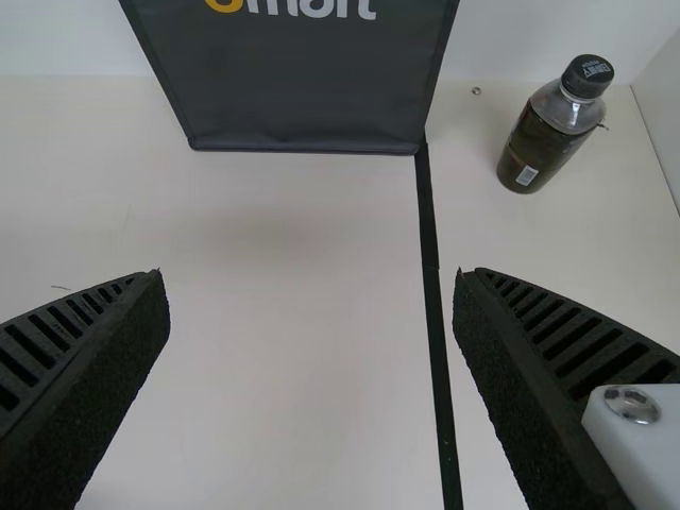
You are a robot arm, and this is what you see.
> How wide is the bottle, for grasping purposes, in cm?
7.1 cm
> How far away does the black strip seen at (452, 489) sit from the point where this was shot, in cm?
37.6 cm
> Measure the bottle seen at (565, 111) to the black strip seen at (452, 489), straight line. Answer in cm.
37.2 cm
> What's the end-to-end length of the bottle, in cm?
16.4 cm
